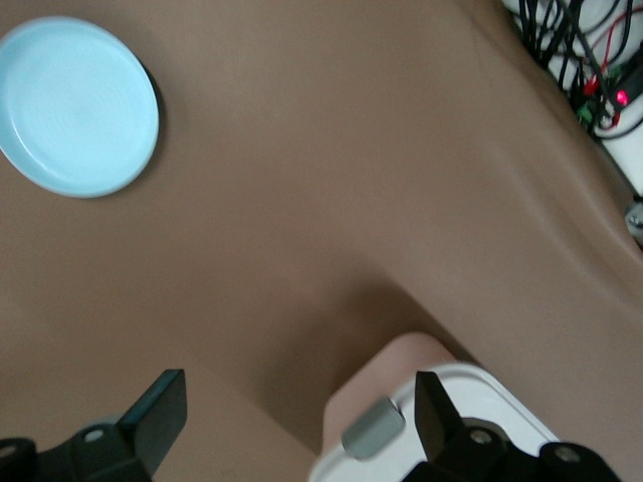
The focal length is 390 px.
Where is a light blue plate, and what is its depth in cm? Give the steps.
Location: (78, 109)
Endpoints: (79, 20), (79, 196)
Span in pixels = 196 − 20 = 176 px
True span ≈ 18.8 cm
Distance = focal length × true span / span in pixels = 390 × 18.8 / 176 = 41.7 cm
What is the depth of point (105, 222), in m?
0.472
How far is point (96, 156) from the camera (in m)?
0.451
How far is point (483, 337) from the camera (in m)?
0.533
